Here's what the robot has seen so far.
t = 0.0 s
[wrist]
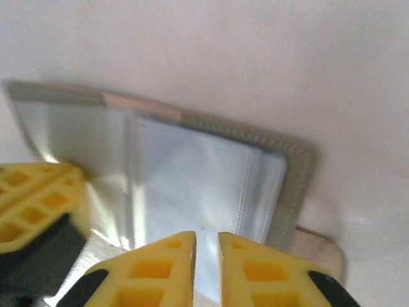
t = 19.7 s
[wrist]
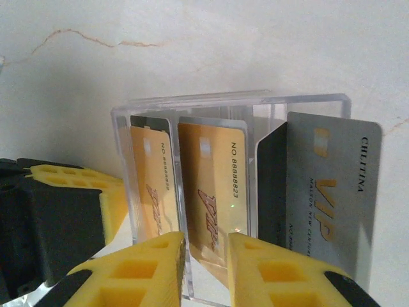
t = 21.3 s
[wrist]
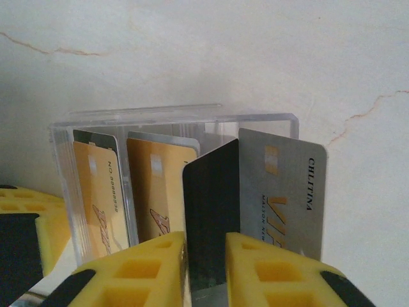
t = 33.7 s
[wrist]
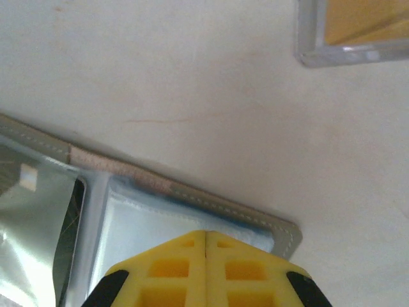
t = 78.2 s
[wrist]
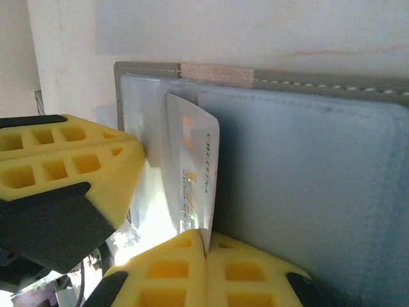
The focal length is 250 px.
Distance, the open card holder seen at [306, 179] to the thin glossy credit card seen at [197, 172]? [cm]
3.9 cm.
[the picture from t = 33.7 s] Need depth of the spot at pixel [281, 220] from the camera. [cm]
10.3 cm.
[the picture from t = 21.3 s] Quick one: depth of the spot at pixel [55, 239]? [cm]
13.5 cm.
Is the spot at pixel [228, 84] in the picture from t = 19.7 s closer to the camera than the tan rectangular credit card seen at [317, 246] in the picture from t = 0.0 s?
No.
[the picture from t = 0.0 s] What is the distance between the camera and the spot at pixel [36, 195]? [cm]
12.3 cm.
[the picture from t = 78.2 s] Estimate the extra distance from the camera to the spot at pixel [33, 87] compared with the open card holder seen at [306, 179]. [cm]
45.2 cm.
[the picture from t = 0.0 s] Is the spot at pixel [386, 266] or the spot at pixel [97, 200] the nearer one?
The spot at pixel [386, 266].
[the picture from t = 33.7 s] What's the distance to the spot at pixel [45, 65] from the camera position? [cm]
9.6 cm.
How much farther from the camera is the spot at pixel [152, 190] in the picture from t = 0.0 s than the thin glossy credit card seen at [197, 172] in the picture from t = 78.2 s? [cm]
4.6 cm.
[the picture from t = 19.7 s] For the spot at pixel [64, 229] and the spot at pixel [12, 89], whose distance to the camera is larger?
The spot at pixel [12, 89].
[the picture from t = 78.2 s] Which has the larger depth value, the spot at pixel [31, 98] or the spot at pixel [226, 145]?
The spot at pixel [31, 98].
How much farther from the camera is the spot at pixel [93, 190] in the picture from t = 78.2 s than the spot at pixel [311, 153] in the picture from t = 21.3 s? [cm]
2.3 cm.
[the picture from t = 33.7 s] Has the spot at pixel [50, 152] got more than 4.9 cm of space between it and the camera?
Yes.
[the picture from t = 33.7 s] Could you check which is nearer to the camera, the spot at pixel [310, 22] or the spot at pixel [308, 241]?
The spot at pixel [310, 22].
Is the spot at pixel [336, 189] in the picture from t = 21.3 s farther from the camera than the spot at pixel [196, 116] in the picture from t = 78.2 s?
Yes.
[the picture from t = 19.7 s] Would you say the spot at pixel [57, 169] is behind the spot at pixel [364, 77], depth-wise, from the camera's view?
Yes.
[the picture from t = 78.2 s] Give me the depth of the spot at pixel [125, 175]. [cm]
11.5 cm.
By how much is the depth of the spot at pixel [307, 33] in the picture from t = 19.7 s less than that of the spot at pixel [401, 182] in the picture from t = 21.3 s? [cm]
2.2 cm.
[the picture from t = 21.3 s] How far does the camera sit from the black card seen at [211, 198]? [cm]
9.4 cm.
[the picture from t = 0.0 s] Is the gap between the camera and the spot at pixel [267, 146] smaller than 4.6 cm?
No.
